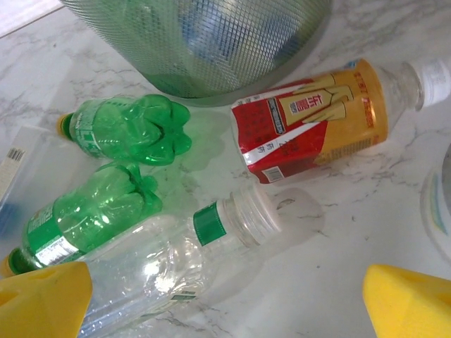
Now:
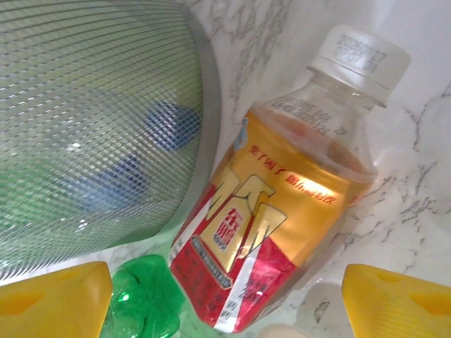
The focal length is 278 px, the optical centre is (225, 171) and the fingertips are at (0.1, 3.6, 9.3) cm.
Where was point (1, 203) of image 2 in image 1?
out of view
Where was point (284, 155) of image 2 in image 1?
[372, 86]
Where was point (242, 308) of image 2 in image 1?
[273, 152]
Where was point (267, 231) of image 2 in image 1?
[329, 117]
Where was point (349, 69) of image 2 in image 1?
[429, 83]
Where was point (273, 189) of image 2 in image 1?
[353, 98]
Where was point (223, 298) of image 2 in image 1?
[269, 138]
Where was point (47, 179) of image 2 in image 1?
out of view
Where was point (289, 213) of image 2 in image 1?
[348, 116]
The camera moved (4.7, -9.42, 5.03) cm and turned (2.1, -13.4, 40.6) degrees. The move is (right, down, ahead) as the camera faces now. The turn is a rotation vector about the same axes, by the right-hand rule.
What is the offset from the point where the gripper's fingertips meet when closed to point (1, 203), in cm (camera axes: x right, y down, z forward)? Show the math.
Same point in image 1: out of view, so can't triangulate
Estimated depth ≈ 10.9 cm
Right of the camera = (x - centre x) · depth / focal length = (1 - 225) · 10.9 / 278 = -8.8 cm
Down from the camera = (y - centre y) · depth / focal length = (203 - 171) · 10.9 / 278 = 1.3 cm
Offset = (right, down, depth) - fingertips = (-8.8, 1.3, 10.9) - (0.1, 3.6, 9.3) = (-8.9, -2.3, 1.6) cm
Would the fingertips close on that exact spot? no
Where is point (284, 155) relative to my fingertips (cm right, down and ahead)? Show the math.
Same point in image 1: (372, 86)
Lens distortion: small
Corrected for the turn = (372, 86) rotated by (-2.1, 13.4, -40.6) degrees = (354, -20)
Disparity in y = -20 - 155 = -175 px
Pixels from centre = -20 - 171 = -191 px
Depth = (focal length · move down - pixels from centre · move ahead) / disparity = (278 · (-9.42) - (-191) · 5.03) / (-175) = (-2618.76 - (-960.73)) / (-175) = -1658.03 / (-175) = 9.5 cm
Right of the camera = (x - centre x) · depth / focal length = (284 - 225) · 9.5 / 278 = 2.0 cm
Down from the camera = (y - centre y) · depth / focal length = (155 - 171) · 9.5 / 278 = -0.5 cm
Offset = (right, down, depth) - fingertips = (2.0, -0.5, 9.5) - (0.1, 3.6, 9.3) = (1.9, -4.1, 0.2) cm
Would the fingertips close on that exact spot? no
